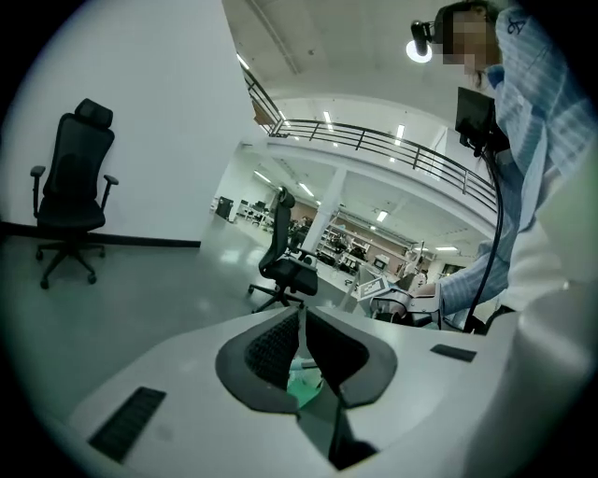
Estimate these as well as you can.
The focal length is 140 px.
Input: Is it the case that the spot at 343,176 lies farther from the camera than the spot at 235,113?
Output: Yes
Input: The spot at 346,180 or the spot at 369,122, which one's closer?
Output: The spot at 346,180
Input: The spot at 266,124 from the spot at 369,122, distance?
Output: 3.46 m
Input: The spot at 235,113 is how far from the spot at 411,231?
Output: 5.00 m
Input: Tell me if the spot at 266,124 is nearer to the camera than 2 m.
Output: No
